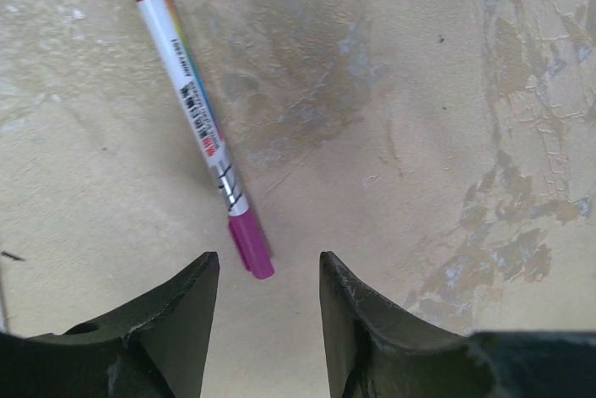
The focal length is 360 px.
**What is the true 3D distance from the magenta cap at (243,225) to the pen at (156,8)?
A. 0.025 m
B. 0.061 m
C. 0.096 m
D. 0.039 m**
C

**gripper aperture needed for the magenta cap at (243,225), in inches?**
0.5 in

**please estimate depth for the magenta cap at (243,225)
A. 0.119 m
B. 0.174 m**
B

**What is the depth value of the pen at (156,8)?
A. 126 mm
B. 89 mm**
A

